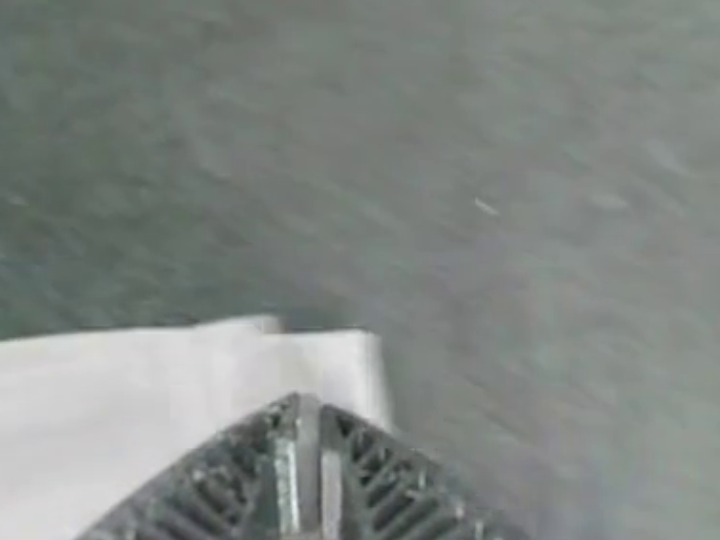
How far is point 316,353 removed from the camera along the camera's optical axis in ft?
0.475

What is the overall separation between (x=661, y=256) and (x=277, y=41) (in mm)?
72

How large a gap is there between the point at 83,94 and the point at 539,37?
7.4 centimetres

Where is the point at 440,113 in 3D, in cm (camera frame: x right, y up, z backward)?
(1.3, 2.5, -14.2)

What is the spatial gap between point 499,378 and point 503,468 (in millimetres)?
16

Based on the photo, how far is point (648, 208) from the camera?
143mm

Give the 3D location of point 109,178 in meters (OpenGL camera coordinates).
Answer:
(-0.041, 0.015, -0.143)

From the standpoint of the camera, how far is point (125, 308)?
0.145m

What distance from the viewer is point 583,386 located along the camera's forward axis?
147 millimetres

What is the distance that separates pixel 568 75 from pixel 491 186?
2.1 cm

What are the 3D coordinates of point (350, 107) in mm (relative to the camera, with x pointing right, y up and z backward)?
(-2, 27, -142)

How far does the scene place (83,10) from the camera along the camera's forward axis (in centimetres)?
14.0

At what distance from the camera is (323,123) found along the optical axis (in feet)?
0.467

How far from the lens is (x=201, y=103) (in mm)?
142

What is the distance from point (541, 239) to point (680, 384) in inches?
1.34

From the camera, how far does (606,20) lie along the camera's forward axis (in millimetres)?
140

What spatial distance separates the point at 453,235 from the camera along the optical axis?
144mm

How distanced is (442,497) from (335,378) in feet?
0.144
